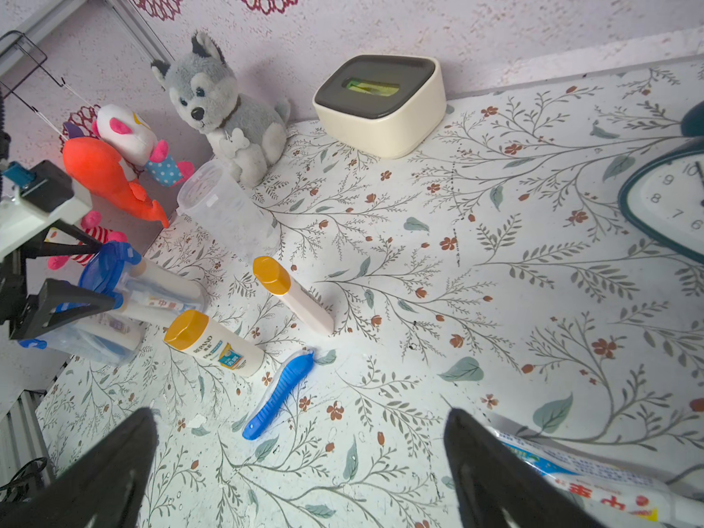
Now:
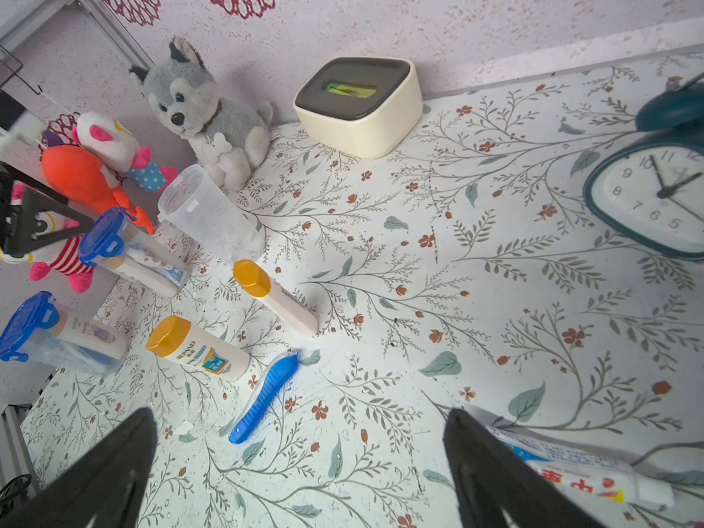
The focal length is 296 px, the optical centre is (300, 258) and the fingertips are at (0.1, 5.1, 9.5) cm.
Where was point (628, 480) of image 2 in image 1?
[663, 499]
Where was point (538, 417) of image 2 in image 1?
[565, 428]
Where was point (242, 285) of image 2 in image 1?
[262, 281]
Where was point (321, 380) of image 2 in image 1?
[336, 381]
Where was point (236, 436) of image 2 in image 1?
[249, 432]
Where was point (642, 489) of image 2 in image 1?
[678, 509]
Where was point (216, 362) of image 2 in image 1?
[231, 358]
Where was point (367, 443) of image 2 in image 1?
[384, 446]
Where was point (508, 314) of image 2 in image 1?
[534, 322]
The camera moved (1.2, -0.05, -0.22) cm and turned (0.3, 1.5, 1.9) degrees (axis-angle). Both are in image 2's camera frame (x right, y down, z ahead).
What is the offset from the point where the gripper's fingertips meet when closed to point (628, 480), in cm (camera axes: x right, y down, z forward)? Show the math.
Same point in image 1: (663, 499)
Lens distortion: small
Corrected for the turn = (663, 499) rotated by (-0.3, -1.5, -1.9) degrees = (653, 482)
Disparity in x = 653 - 628 = 25 px
Pixels from centre = 653 - 300 = 353 px
Depth = (focal length · move right - pixels from centre · move ahead) / disparity = (296 · 1.2 - 353 · (-0.22)) / 25 = (355.2 - (-77.66)) / 25 = 432.86 / 25 = 17.3 cm
Right of the camera ≈ 19.2 cm
Down from the camera ≈ 12.1 cm
Offset = (right, down, depth) - fingertips = (19.2, 12.1, 17.3) - (0.1, 5.1, 9.5) = (19.1, 7.0, 7.8) cm
Is that point where the fingertips would close? no
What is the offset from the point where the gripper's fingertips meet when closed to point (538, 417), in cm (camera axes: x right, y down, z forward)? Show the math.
Same point in image 1: (565, 428)
Lens distortion: small
Corrected for the turn = (565, 428) rotated by (-0.3, -1.5, -1.9) degrees = (557, 418)
Disparity in x = 557 - 538 = 19 px
Pixels from centre = 557 - 300 = 257 px
Depth = (focal length · move right - pixels from centre · move ahead) / disparity = (296 · 1.2 - 257 · (-0.22)) / 19 = (355.2 - (-56.54)) / 19 = 411.74 / 19 = 21.7 cm
Right of the camera ≈ 17.5 cm
Down from the camera ≈ 10.9 cm
Offset = (right, down, depth) - fingertips = (17.5, 10.9, 21.7) - (0.1, 5.1, 9.5) = (17.4, 5.8, 12.2) cm
Is that point where the fingertips would close? no
